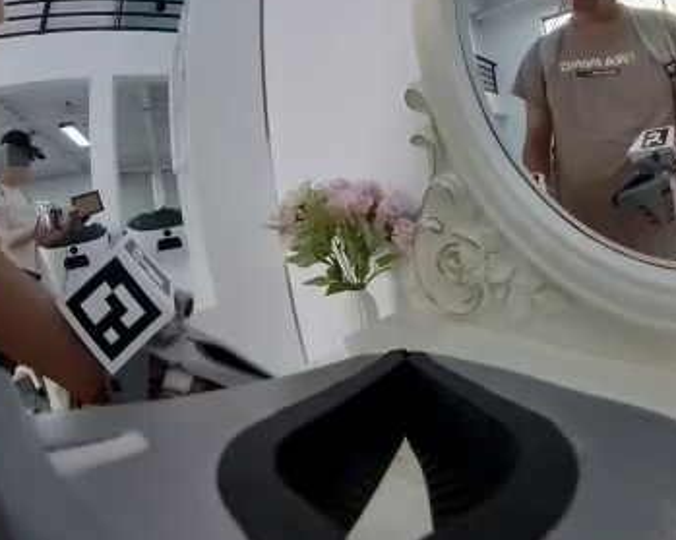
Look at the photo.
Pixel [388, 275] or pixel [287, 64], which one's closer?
Pixel [388, 275].

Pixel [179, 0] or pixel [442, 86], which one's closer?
Pixel [442, 86].

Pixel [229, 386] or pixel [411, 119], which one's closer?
Pixel [229, 386].

